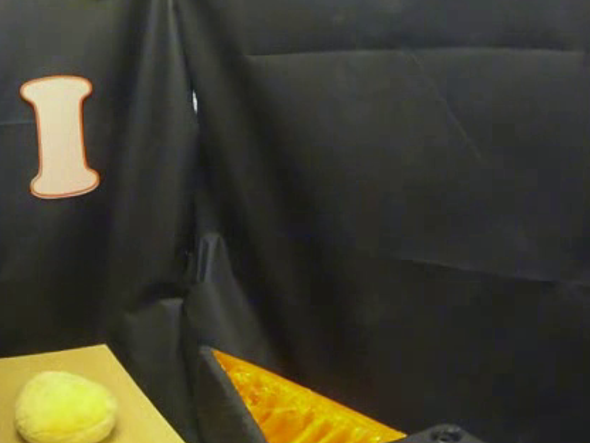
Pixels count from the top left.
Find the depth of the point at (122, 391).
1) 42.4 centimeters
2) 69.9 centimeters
2) 69.9 centimeters
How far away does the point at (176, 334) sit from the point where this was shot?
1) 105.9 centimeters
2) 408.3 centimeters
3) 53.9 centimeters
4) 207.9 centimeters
1) 105.9 centimeters
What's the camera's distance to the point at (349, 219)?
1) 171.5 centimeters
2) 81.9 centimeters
2) 81.9 centimeters
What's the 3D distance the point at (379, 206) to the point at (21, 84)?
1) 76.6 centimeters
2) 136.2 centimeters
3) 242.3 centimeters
1) 76.6 centimeters
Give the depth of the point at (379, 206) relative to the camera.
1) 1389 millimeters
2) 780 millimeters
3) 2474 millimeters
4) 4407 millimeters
2) 780 millimeters
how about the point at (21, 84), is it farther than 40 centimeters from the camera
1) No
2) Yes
2) Yes
